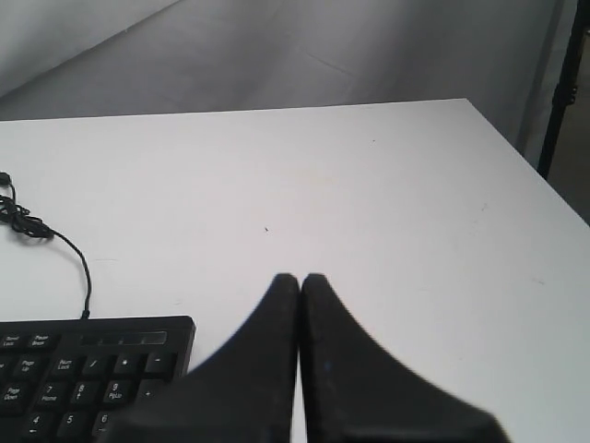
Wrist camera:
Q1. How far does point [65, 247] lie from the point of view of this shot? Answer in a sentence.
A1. The camera depth at point [65, 247] is 42.8 cm.

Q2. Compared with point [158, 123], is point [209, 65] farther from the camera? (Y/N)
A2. Y

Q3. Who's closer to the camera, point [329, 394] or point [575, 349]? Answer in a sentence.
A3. Weighing point [329, 394] against point [575, 349] for camera distance, the nearer is point [329, 394].

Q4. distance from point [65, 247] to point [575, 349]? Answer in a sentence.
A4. Point [65, 247] and point [575, 349] are 42.9 cm apart.

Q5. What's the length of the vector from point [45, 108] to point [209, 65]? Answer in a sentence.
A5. The vector from point [45, 108] to point [209, 65] has a length of 34.9 cm.

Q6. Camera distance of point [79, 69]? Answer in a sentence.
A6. Measured from the camera, point [79, 69] is 89.5 cm away.

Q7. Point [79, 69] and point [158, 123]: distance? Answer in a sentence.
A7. The distance of point [79, 69] from point [158, 123] is about 35.4 cm.

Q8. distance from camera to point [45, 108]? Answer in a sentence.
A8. In camera coordinates, point [45, 108] has a depth of 93.4 cm.

